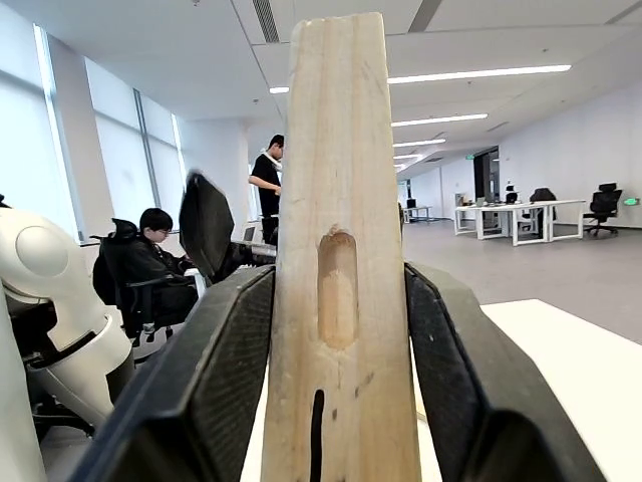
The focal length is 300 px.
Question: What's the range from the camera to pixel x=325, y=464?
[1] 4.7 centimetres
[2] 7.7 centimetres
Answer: 2

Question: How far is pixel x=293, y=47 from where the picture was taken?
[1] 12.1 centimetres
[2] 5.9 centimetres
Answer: 1

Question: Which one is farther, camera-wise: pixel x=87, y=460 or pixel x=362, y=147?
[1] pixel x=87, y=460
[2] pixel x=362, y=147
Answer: 2

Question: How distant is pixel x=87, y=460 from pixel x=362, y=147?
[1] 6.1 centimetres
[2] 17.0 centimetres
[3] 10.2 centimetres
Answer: 3

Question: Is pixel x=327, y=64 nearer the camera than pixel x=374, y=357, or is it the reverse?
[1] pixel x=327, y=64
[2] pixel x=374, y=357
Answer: 2

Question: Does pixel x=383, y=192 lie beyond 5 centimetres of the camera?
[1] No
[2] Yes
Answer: 2

